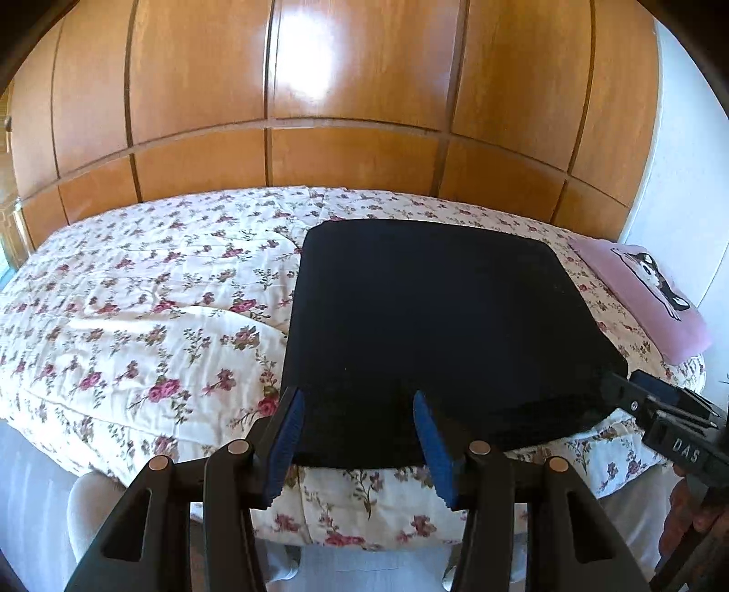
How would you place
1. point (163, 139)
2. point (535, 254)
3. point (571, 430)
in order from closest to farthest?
point (571, 430), point (535, 254), point (163, 139)

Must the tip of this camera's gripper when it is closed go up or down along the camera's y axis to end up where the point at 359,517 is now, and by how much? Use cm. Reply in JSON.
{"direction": "down", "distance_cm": 9.6}

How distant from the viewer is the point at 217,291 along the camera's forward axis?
281 mm

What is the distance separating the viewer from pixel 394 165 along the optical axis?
555 mm

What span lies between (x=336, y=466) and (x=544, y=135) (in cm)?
79.2

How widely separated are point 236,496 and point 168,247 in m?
0.423

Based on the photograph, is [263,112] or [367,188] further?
[367,188]

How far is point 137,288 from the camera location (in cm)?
27.9

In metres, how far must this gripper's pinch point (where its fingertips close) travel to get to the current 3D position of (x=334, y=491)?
0.085

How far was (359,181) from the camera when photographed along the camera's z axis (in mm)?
579

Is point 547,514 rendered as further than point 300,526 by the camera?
No

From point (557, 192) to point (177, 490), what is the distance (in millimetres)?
893

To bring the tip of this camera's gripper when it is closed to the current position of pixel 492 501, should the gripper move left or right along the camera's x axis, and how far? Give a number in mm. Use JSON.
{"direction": "right", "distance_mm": 33}

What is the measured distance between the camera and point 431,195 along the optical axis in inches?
23.84

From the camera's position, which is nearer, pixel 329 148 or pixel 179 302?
pixel 179 302

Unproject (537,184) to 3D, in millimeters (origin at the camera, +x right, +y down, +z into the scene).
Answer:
(474, -356, 567)

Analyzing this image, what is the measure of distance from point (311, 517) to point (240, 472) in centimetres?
12.2

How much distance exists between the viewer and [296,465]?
0.163 metres

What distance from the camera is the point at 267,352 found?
219 mm

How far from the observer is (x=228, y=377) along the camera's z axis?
200 millimetres

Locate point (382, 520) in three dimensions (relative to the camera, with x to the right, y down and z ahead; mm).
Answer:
(16, 134, 152)

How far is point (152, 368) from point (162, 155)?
0.599 m

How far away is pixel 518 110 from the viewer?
43.6 cm

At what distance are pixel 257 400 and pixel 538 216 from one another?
0.807 m

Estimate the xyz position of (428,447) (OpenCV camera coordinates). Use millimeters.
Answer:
(25, 46, 90)

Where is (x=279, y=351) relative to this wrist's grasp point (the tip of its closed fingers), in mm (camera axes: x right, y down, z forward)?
(-64, -9, 91)

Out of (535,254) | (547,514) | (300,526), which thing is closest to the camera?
(547,514)
